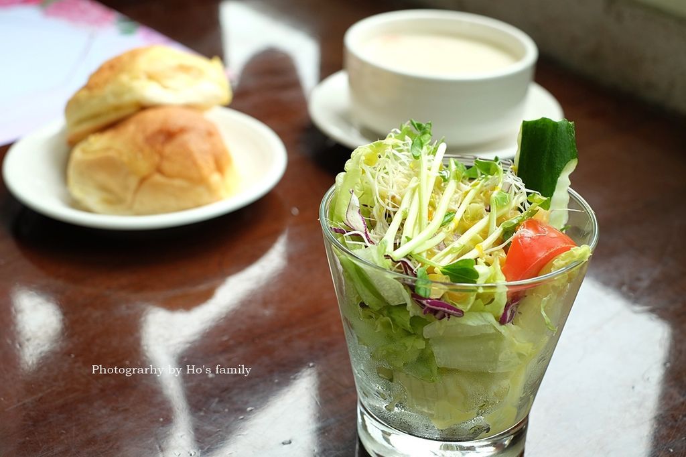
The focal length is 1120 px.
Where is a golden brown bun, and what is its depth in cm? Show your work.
Location: (151, 164)
Edges: (66, 176), (228, 154)
Size in the image = √((228 − 66)² + (176 − 154)²) = 163 px
True size ≈ 7.8 cm
Distance from the camera = focal length × true size ÷ size in the image = 1120 × 7.8 ÷ 163 = 53.6 cm
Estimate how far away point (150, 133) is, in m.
0.536
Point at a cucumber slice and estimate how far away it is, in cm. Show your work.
Location: (547, 163)
Edges: (542, 117), (557, 227)
Size in the image = √((557 − 542)² + (227 − 117)²) = 111 px
True size ≈ 4.0 cm
Distance from the camera = focal length × true size ÷ size in the image = 1120 × 4.0 ÷ 111 = 40.4 cm
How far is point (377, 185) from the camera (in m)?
0.392
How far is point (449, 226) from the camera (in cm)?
37.8
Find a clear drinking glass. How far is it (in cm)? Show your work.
Location: (469, 354)
Edges: (358, 395), (570, 309)
Size in the image = √((570 − 358)² + (395 − 309)²) = 229 px
True size ≈ 7.6 cm
Distance from the camera = focal length × true size ÷ size in the image = 1120 × 7.6 ÷ 229 = 37.2 cm
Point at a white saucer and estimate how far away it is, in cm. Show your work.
Location: (353, 136)
Edges: (310, 111), (559, 119)
Size in the image = √((559 − 310)² + (119 − 111)²) = 249 px
True size ≈ 14.4 cm
Distance from the camera = focal length × true size ÷ size in the image = 1120 × 14.4 ÷ 249 = 64.8 cm
